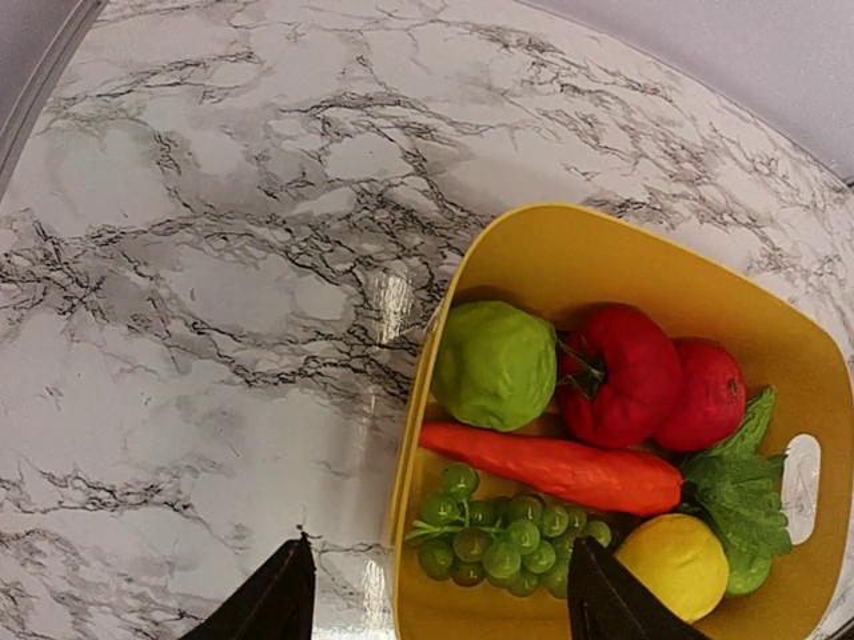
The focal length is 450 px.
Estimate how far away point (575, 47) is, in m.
0.38
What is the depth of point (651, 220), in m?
0.35
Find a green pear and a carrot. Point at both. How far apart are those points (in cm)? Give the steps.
Green pear: pixel (495, 362), depth ≈ 20.4 cm
Carrot: pixel (562, 467), depth ≈ 23.3 cm
Offset in the image plane ≈ 7.4 cm
Depth offset = 23.3 - 20.4 = 2.9 cm
Distance = sqrt(offset in the image plane^2 + depth offset^2) = sqrt(7.4^2 + 2.9^2) = 7.9 cm
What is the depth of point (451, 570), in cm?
21.2
